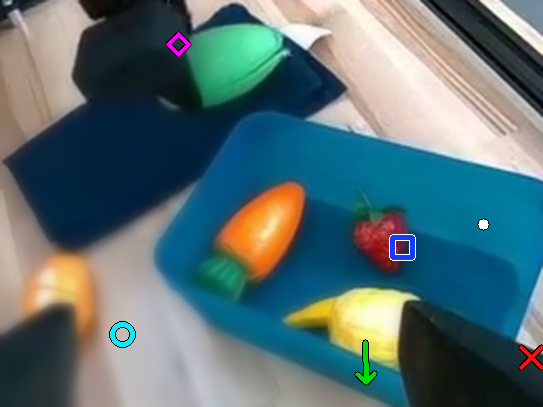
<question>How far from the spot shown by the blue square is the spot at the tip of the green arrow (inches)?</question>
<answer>4</answer>
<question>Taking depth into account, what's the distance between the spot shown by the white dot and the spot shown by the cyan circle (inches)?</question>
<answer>9</answer>
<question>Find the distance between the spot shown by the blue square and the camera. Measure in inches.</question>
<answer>16</answer>
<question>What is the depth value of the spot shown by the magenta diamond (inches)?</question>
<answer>15</answer>
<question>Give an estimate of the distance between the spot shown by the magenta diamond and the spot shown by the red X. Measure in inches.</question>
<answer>13</answer>
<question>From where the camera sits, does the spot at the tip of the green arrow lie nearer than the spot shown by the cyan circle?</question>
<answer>Yes.</answer>
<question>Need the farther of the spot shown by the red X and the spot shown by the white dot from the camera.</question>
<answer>spot shown by the white dot</answer>
